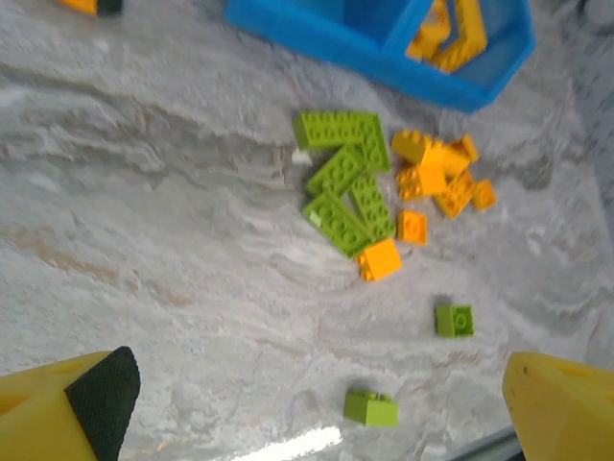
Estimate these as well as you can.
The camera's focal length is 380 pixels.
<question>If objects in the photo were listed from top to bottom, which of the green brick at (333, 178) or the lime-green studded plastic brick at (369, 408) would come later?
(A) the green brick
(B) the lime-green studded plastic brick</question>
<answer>B</answer>
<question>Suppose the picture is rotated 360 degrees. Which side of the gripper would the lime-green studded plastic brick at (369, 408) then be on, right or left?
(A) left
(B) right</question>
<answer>B</answer>
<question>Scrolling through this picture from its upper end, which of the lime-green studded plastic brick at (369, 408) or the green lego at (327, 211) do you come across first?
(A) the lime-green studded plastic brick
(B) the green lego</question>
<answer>B</answer>
